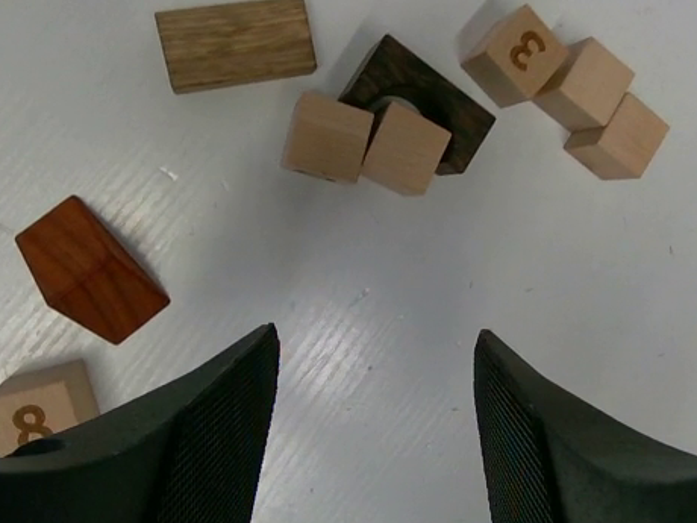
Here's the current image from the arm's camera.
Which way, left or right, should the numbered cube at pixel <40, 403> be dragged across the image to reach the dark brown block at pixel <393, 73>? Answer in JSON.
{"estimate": "right"}

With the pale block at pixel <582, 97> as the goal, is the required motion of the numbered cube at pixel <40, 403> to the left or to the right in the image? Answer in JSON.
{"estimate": "right"}

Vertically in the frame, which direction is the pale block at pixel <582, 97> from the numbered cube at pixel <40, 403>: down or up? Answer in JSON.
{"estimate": "up"}

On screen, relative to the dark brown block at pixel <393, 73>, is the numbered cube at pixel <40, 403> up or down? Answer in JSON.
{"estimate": "down"}

